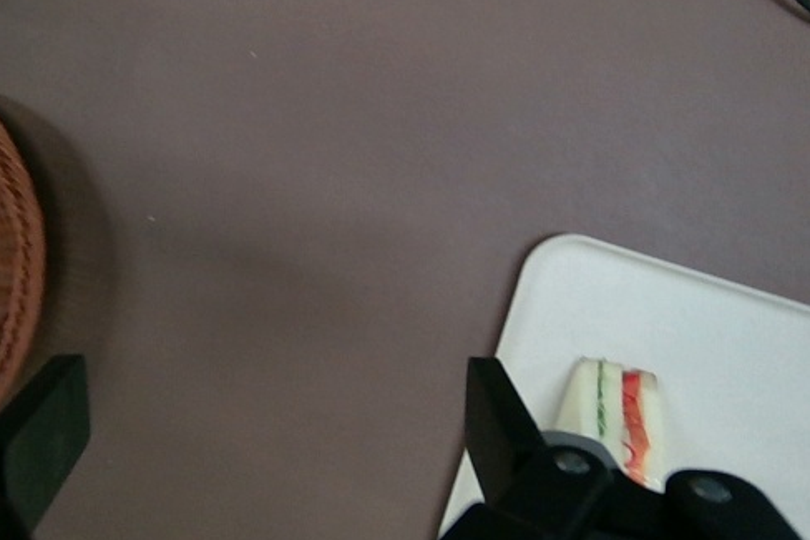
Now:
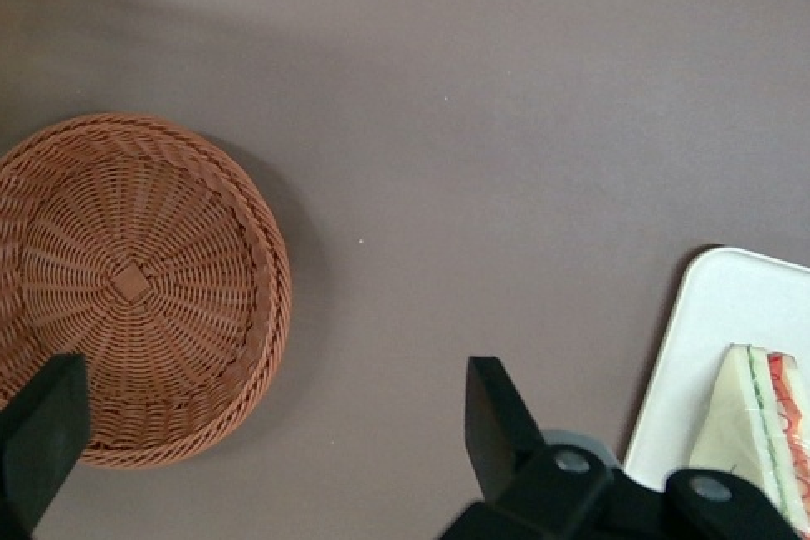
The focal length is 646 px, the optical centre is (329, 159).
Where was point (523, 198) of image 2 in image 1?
[338, 172]
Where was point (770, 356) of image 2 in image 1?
[627, 374]
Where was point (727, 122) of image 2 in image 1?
[577, 86]
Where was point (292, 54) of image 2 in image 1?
[89, 3]
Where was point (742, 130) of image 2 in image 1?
[595, 97]
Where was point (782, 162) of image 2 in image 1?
[642, 135]
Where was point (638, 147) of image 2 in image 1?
[472, 114]
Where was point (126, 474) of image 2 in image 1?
out of view
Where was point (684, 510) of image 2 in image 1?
on the gripper
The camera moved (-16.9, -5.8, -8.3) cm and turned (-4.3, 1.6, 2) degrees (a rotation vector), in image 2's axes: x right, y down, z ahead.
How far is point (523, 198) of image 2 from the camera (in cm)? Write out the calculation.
Same point in image 1: (338, 172)
Lens distortion: small
Without the rotation = (338, 172) rotated by (4.3, -1.6, -2) degrees = (320, 123)
Parallax in x = 320 − 523 = -203 px
Pixels from centre = 320 − 329 = -9 px
Depth = (focal length × move right − pixels from centre × move ahead) / parallax = (646 × (-16.9) − (-9) × (-8.3)) / (-203) = (-10917.4 − 74.7) / (-203) = -10992.1 / (-203) = 54.1 cm
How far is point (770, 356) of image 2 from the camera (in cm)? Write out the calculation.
Same point in image 1: (627, 374)
Lens distortion: small
Without the rotation = (627, 374) rotated by (4.3, -1.6, -2) degrees = (606, 309)
Parallax in x = 606 − 770 = -164 px
Pixels from centre = 606 − 329 = 277 px
Depth = (focal length × move right − pixels from centre × move ahead) / parallax = (646 × (-16.9) − 277 × (-8.3)) / (-164) = (-10917.4 − (-2299.1)) / (-164) = -8618.3 / (-164) = 52.6 cm
